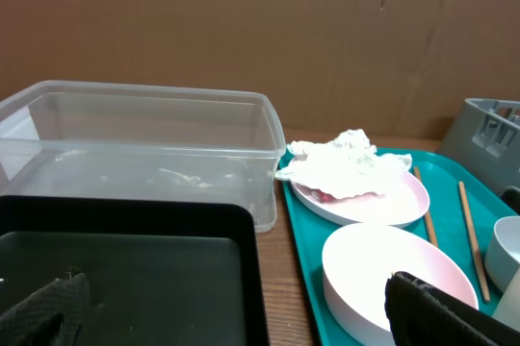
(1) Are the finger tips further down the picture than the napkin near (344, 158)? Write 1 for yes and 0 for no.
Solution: 1
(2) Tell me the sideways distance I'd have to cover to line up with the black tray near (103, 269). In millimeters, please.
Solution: 128 mm to the left
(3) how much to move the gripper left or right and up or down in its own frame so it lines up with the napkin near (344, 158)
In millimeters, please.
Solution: 143 mm to the right, then 95 mm down
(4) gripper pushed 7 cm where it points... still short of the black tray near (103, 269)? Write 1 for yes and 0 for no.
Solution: 1
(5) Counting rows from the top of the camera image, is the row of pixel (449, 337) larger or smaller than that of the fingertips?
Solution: Larger
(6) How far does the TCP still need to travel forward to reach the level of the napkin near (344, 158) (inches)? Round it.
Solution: About 13 in
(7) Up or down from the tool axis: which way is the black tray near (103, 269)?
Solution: Down
